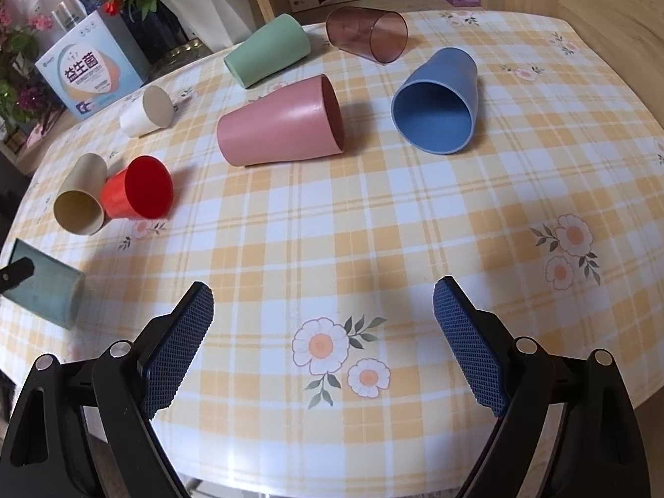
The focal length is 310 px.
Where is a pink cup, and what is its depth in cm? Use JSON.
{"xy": [293, 123], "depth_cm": 23.4}
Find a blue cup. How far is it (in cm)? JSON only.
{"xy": [433, 110], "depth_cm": 26.4}
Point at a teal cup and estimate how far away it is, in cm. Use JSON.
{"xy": [280, 43], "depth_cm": 35.0}
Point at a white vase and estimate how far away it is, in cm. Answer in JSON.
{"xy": [211, 12], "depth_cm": 40.8}
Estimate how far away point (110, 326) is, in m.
0.226
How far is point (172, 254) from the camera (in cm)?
25.6
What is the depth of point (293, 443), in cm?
15.0
